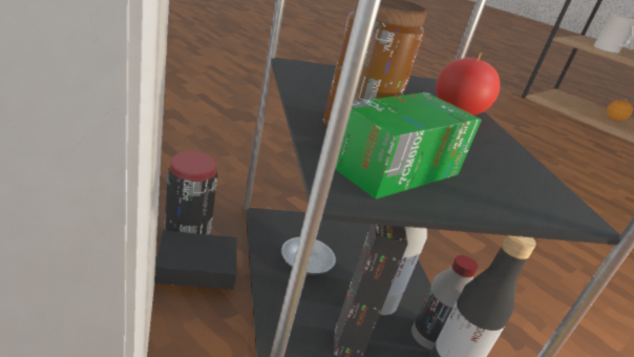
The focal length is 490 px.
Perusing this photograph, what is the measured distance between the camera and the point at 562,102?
6.473 ft

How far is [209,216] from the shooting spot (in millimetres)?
793

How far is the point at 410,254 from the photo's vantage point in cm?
69.3

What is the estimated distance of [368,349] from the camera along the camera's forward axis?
684 millimetres

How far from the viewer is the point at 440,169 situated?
0.510 metres

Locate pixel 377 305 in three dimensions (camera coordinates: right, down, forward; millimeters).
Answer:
(73, 156, 610)

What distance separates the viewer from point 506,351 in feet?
2.470

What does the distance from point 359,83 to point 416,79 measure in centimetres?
32.7

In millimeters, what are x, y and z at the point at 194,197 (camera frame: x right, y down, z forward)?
(-191, 31, 749)

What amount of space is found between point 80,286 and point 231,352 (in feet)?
1.266

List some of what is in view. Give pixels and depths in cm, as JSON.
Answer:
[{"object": "bottle", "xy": [479, 317], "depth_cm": 59.7}, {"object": "box", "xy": [196, 260], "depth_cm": 71.6}, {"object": "jar", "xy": [190, 192], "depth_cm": 74.3}]

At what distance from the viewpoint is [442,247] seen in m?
0.954

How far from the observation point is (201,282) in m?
0.712
